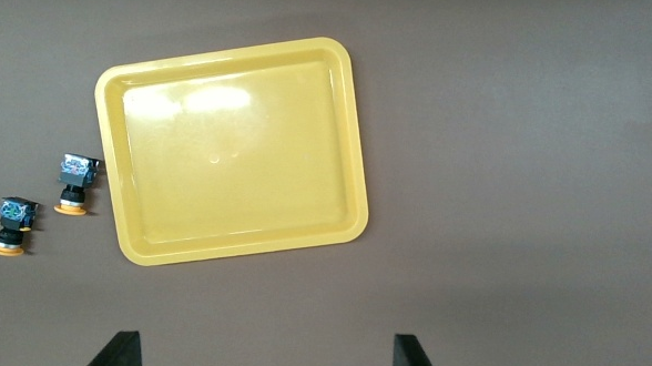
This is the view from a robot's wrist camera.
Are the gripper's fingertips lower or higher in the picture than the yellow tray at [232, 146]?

lower

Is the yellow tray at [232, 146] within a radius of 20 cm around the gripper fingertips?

no

